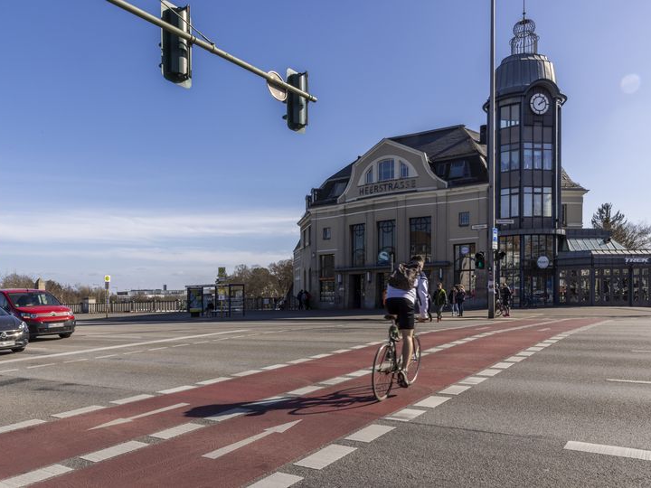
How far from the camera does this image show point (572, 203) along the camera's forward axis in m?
42.7

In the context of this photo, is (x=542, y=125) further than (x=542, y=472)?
Yes

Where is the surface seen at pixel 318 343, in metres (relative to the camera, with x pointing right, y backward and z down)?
(-0.18, -14.48, 2.65)

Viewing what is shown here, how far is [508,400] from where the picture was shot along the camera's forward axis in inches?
278

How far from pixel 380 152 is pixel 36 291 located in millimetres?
29806

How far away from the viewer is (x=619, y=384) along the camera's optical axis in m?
8.05

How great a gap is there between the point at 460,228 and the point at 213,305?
59.6ft

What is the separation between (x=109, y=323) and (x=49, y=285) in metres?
33.1

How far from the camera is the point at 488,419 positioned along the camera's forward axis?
6144 millimetres

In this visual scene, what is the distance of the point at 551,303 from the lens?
38.0m

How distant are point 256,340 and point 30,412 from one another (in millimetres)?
9168

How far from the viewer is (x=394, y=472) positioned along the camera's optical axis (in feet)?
15.0

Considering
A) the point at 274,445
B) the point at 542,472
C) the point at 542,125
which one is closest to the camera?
the point at 542,472

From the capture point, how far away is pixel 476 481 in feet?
14.2

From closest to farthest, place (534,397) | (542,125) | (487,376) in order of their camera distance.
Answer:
(534,397) < (487,376) < (542,125)

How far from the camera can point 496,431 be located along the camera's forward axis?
568cm

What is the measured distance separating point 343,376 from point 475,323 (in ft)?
45.3

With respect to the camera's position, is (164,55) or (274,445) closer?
(274,445)

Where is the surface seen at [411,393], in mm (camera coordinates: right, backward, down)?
(1205, -7611, 2088)

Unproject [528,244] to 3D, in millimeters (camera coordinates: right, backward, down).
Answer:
(14273, -38367, 33)

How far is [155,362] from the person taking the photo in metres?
11.5

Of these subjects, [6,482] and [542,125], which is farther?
[542,125]

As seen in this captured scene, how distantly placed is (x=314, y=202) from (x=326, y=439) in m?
43.8
